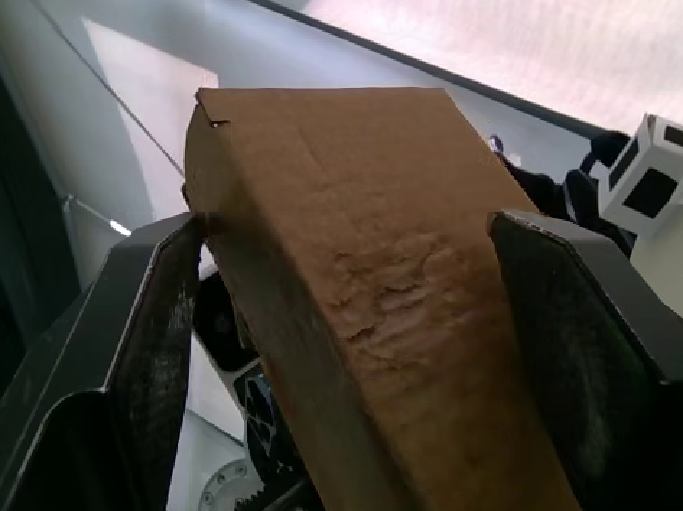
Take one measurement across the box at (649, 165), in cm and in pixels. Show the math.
Actual size ≈ 13.3 cm
Edges: (621, 225), (671, 121)
Size in pixels = sqrt((671 - 621)^2 + (225 - 121)^2) = 115 px
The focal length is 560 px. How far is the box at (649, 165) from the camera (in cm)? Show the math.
Depth = focal length * actual size / size in pixels = 560 * 13.3 / 115 = 64.8 cm
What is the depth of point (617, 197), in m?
0.65
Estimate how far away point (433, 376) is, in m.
0.08
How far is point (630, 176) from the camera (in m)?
0.63
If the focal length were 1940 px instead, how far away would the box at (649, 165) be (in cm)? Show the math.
Depth = focal length * actual size / size in pixels = 1940 * 13.3 / 115 = 224.4 cm
